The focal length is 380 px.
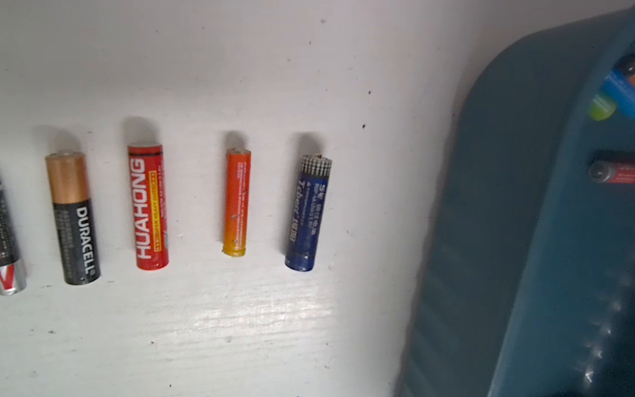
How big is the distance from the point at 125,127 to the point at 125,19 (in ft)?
0.12

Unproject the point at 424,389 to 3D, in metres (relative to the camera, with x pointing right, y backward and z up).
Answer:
(0.050, -0.192, -0.087)

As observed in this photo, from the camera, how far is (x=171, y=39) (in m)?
0.14

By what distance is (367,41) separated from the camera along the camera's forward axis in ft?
0.55

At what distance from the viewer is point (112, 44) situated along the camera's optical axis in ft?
0.43

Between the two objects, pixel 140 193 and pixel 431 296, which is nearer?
pixel 140 193

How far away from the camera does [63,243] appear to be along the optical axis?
13.0 centimetres

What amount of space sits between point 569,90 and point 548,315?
158 mm

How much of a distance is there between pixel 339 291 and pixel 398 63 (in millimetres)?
102

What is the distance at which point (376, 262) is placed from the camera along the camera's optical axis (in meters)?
0.20

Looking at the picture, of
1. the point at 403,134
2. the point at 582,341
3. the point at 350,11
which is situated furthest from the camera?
the point at 582,341

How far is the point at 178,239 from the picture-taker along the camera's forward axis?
0.16 meters

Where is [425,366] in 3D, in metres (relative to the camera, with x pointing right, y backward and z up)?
(0.050, -0.191, -0.076)

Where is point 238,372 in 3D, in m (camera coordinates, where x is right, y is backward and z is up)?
(-0.041, -0.185, -0.083)

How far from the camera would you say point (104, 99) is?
13.5cm

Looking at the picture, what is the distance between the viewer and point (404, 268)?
0.20m

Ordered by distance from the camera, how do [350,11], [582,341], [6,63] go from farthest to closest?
[582,341]
[350,11]
[6,63]

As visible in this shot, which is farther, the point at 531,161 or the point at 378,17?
the point at 378,17

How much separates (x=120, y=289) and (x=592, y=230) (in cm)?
25.0

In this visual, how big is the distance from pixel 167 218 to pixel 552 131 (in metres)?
0.14

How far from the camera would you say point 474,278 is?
169 millimetres

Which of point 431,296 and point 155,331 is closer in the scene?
point 155,331

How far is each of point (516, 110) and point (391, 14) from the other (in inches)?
2.37
